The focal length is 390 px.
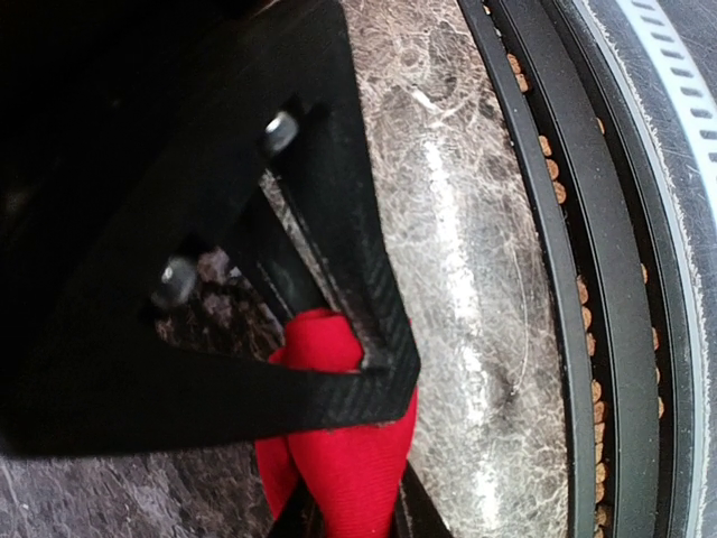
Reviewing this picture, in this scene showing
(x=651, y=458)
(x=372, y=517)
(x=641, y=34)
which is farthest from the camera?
(x=641, y=34)

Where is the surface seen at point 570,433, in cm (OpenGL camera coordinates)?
(6.8, -5.0, -9.8)

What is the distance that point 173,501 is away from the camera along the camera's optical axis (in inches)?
3.77

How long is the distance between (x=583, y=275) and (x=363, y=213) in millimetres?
89

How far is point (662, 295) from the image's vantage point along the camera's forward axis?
10.4 cm

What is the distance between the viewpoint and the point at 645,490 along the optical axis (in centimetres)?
9.2

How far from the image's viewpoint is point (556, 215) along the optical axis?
0.357ft

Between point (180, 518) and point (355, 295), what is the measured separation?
3.73 inches

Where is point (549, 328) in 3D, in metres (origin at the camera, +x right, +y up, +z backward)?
(0.059, -0.017, -0.103)

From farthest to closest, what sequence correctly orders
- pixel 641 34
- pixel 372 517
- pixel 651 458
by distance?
pixel 641 34 > pixel 651 458 > pixel 372 517

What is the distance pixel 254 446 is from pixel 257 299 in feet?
0.138

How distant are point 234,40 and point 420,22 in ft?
0.377

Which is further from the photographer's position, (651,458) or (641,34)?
(641,34)

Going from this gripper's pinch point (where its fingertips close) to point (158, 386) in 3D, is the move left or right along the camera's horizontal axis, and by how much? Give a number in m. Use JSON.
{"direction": "left", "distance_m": 0.021}

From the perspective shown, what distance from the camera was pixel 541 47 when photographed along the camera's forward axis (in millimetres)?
120

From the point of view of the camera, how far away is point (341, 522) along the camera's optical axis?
0.218ft

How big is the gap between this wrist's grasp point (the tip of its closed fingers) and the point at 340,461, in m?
0.026

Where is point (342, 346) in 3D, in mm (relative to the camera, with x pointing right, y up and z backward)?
(-1, -14, -71)

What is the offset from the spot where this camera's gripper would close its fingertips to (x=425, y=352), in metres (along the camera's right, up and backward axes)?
(0.019, 0.029, -0.013)

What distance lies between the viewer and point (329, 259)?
62mm

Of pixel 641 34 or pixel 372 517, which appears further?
pixel 641 34

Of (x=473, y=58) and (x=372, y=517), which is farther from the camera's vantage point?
(x=473, y=58)

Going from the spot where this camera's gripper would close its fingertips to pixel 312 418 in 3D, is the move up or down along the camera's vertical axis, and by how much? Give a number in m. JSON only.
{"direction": "up", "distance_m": 0.028}

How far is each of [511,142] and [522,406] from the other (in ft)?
0.269

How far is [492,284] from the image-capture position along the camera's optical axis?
10.6 cm

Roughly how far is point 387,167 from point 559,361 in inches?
3.09

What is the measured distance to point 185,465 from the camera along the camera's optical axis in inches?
3.85
